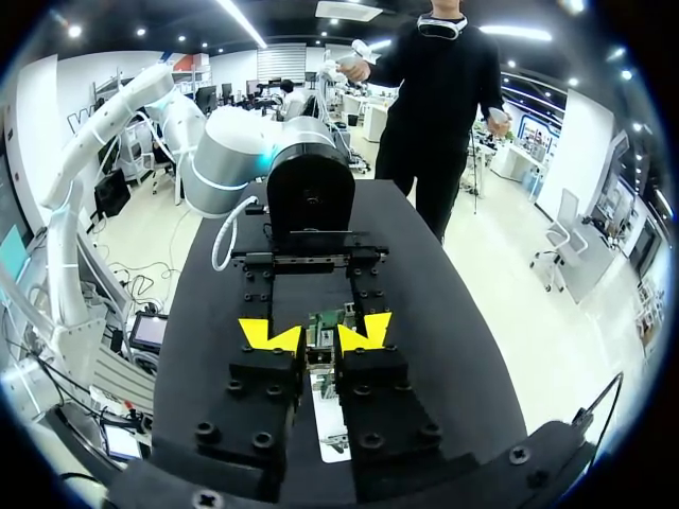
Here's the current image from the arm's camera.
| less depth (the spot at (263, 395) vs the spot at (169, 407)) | spot at (263, 395) |
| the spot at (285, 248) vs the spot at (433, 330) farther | spot at (433, 330) |
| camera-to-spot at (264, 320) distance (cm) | 13.6 |
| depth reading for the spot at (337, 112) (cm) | 475.3 |
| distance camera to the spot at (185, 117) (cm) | 32.5 |
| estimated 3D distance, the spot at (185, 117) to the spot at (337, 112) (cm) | 538.4 |
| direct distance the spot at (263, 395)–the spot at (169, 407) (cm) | 38.0 |
